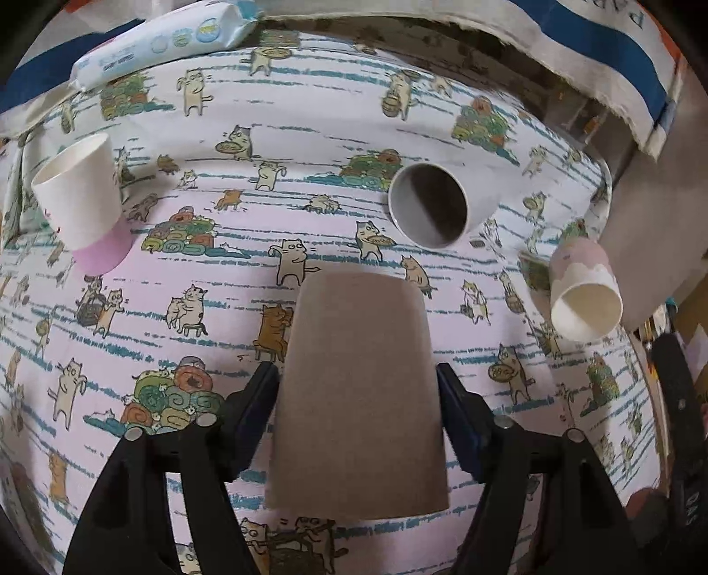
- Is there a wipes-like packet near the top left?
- Yes, a pale blue and white one
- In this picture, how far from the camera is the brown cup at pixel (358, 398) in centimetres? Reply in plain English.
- In this image, the depth of the brown cup at pixel (358, 398) is roughly 9.0 centimeters.
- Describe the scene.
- A black gripper holds a tapered beige-brown object, which looks like an upside-down cup, over a surface covered with a cat-print cloth. A white and pink cup is on the left, while a pale grey cup and a cream and pink cup lie on their sides to the right. A soft packet and striped fabric are at the back.
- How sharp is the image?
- Slightly soft, with smoothed details
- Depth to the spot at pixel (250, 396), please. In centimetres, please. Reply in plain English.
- The camera sees the spot at pixel (250, 396) at a depth of 8.5 centimeters.
